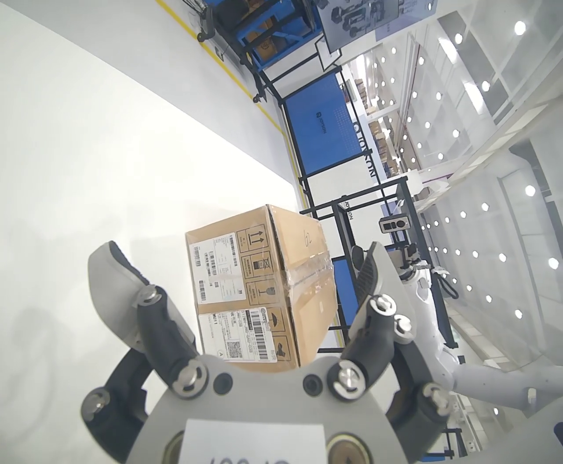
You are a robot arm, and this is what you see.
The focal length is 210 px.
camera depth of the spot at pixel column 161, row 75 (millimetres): 1334
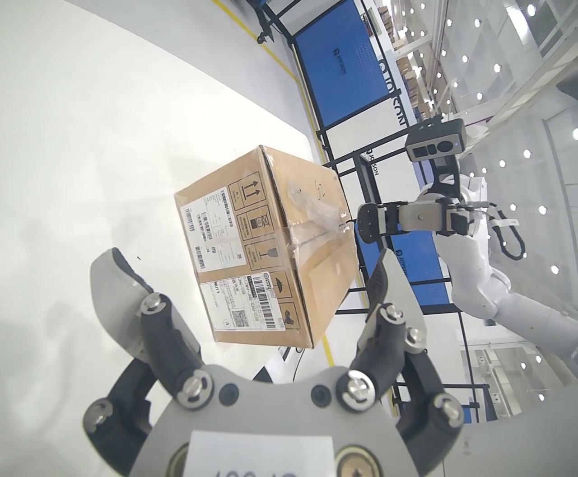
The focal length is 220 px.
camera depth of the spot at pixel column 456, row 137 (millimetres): 247
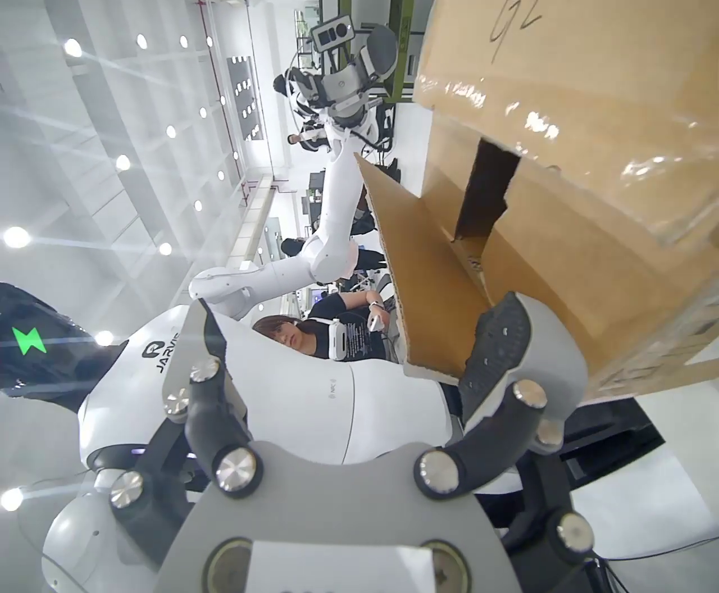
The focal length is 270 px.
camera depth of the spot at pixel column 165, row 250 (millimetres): 4414
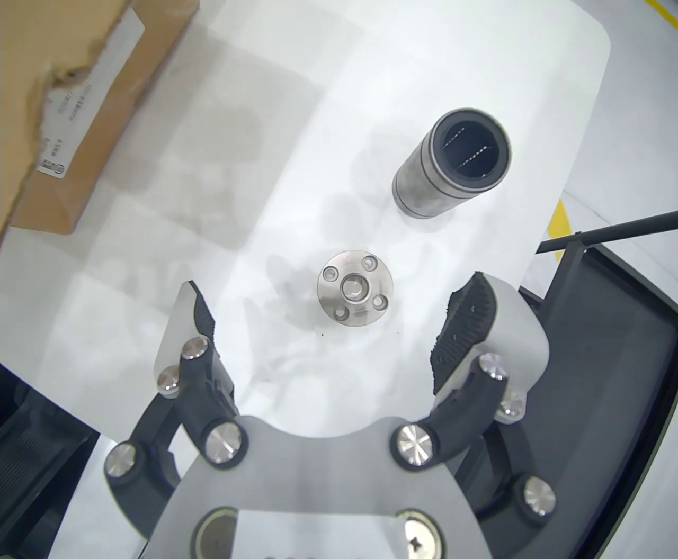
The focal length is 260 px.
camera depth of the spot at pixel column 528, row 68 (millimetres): 215
